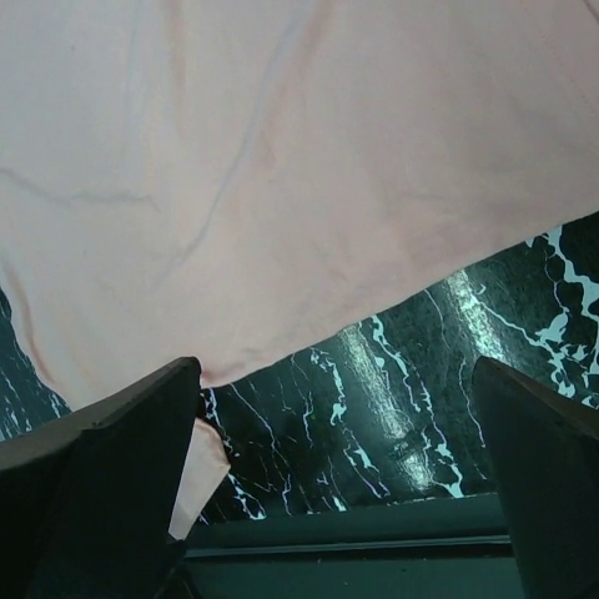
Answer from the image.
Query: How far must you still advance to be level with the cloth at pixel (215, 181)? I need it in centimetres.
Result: 21.7 centimetres or so.
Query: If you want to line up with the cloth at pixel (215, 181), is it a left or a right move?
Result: Left, no doubt.
